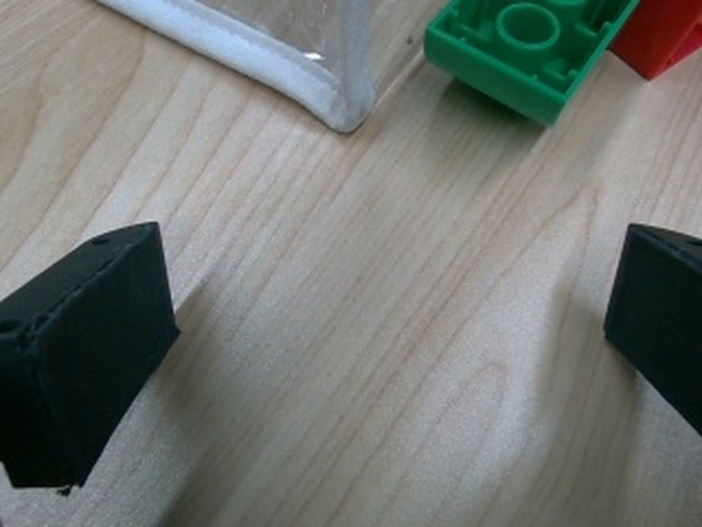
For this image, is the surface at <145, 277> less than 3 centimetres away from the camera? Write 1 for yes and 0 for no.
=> 0
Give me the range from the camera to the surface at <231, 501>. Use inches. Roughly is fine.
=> ~3 inches
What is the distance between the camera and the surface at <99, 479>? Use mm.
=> ~85 millimetres
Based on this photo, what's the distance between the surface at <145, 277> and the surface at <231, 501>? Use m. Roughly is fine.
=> ~0.04 metres
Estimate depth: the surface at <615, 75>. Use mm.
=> ~121 millimetres
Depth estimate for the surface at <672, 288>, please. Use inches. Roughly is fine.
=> ~3 inches
